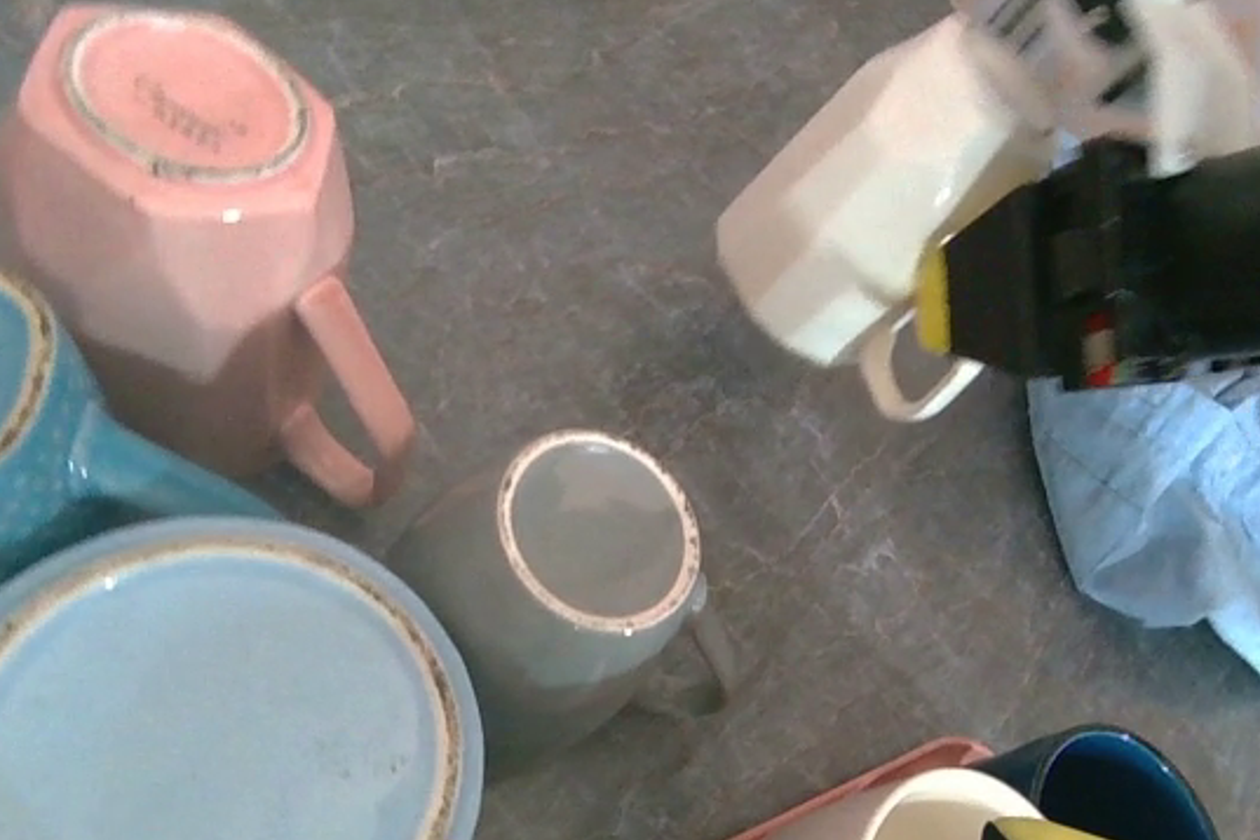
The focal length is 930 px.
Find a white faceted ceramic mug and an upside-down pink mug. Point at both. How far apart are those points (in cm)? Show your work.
White faceted ceramic mug: pixel (852, 186), depth ≈ 31.3 cm
Upside-down pink mug: pixel (177, 198), depth ≈ 19.1 cm
Offset in the image plane ≈ 16.6 cm
Depth offset = 31.3 - 19.1 = 12.2 cm
Total distance = √(offset in the image plane² + depth offset²) = √(16.6² + 12.2²) = 20.6 cm
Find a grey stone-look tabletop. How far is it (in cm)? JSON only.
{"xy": [679, 104], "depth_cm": 47.1}
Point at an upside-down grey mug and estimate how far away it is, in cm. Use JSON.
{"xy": [587, 576], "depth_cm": 21.2}
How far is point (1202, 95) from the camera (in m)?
0.256
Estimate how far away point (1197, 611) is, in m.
0.432
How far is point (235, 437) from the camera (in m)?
0.257
